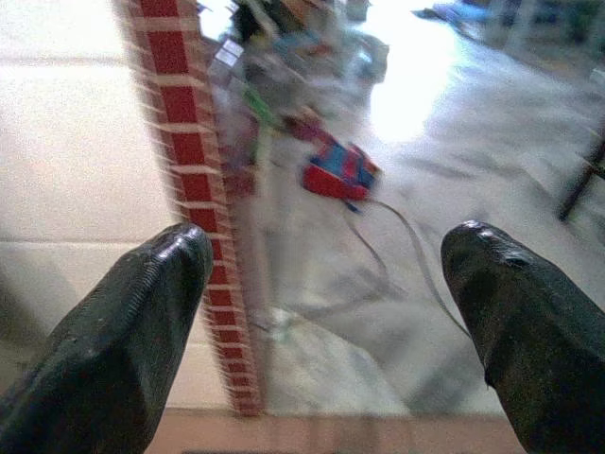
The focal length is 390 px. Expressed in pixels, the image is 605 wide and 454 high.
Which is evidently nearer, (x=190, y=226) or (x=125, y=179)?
(x=190, y=226)

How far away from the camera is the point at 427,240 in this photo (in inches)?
46.58

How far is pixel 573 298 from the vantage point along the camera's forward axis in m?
0.065

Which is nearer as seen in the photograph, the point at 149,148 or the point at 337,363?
the point at 149,148

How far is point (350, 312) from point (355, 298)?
0.156ft

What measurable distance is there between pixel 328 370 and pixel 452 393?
0.276 meters

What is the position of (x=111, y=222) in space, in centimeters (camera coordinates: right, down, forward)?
(-25.1, -0.4, 50.1)

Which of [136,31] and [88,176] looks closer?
[136,31]

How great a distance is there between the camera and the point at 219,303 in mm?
584

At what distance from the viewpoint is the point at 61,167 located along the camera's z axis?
447mm

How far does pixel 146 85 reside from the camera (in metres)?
0.385

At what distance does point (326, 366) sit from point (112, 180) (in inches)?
25.06

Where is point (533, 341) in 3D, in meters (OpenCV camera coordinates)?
(0.039, 0.020, 0.067)

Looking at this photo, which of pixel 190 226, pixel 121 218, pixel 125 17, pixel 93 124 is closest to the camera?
pixel 190 226

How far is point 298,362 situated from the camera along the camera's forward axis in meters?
0.898

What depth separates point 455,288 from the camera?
96 millimetres

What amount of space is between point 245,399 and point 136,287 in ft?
2.625

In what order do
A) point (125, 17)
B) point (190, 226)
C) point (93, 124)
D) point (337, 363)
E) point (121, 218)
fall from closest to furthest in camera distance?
point (190, 226)
point (125, 17)
point (93, 124)
point (121, 218)
point (337, 363)

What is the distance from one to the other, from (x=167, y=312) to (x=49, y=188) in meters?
0.486

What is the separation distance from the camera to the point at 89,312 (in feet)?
0.204

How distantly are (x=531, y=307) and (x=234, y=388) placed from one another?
769 mm

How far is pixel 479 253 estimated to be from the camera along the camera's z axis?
0.085 meters

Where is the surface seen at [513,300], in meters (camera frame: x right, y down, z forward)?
(0.039, 0.014, 0.071)
